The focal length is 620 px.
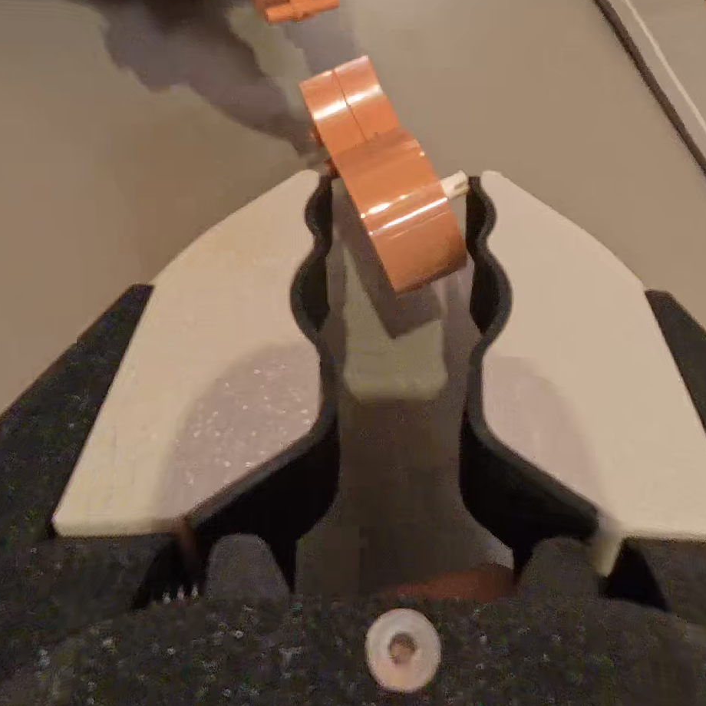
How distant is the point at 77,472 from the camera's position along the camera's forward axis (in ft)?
0.24

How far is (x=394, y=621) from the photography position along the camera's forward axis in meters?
0.06

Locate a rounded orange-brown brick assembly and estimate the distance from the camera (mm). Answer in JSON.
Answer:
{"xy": [382, 189], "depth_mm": 111}

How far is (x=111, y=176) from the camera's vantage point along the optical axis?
0.698 ft

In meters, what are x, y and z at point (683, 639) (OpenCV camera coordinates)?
(0.028, 0.023, 0.055)

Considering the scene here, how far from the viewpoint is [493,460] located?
0.239 feet

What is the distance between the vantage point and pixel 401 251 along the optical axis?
0.11 meters

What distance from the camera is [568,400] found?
77mm

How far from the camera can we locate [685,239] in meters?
0.17

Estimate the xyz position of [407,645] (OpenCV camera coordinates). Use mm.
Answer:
(5, 24, 59)

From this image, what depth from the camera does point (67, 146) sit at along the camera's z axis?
22.0cm
